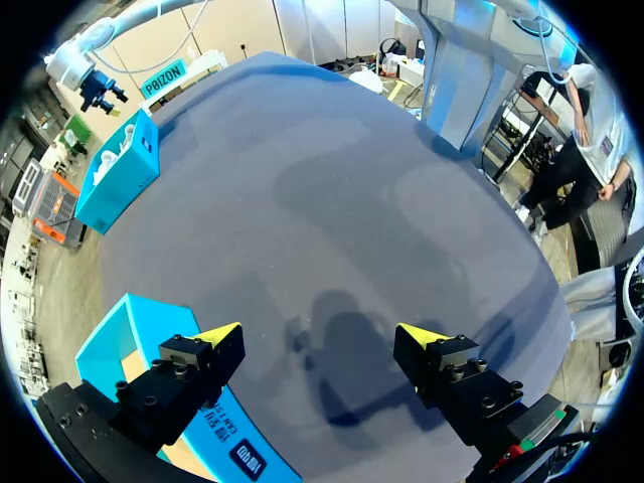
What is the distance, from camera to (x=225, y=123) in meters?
0.491

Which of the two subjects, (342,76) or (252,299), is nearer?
(252,299)

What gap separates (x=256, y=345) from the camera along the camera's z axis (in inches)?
11.16

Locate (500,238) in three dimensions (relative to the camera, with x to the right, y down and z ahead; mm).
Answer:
(345, -14, 299)

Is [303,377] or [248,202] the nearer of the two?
[303,377]

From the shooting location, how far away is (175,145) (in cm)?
49.6

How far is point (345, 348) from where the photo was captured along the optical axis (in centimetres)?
27.2

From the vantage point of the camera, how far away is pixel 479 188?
339mm

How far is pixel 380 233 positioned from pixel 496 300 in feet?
0.799

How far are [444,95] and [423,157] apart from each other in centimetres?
42.9

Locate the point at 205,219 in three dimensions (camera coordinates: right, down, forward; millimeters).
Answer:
(-224, -52, 372)

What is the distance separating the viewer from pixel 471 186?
1.124 ft

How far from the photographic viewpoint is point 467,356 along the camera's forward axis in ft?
0.204

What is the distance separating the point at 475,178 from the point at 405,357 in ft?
1.420

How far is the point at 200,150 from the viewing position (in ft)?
1.507

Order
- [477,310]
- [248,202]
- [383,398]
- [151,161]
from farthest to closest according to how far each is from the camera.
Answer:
[151,161], [248,202], [477,310], [383,398]

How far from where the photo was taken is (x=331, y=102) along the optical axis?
0.470 m

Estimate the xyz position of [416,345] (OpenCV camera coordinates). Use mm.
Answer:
(45, 47, 86)

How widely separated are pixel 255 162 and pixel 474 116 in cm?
76.0

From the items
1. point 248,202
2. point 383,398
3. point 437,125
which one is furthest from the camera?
point 437,125

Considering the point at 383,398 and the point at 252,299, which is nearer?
the point at 383,398

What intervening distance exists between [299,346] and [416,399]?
0.196 meters

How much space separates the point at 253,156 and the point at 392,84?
7.486 feet
